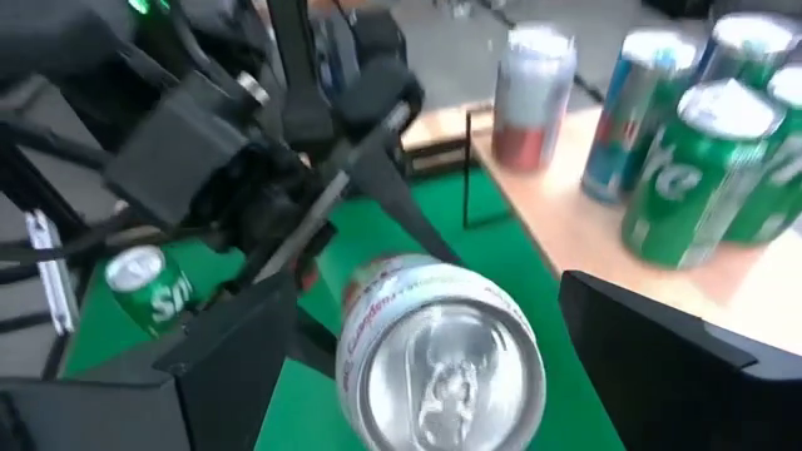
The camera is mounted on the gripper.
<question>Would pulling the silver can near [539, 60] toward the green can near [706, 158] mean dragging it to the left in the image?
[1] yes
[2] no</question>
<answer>[2] no</answer>
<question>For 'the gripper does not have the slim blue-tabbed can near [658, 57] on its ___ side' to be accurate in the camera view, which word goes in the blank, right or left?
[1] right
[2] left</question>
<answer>[2] left</answer>
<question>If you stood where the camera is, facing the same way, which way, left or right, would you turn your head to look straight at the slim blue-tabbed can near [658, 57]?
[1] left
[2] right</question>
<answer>[2] right</answer>
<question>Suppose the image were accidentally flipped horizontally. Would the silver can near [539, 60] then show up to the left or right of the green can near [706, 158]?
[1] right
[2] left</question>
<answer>[1] right</answer>
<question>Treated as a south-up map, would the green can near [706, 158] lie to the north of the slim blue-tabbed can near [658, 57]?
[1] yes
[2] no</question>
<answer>[1] yes</answer>
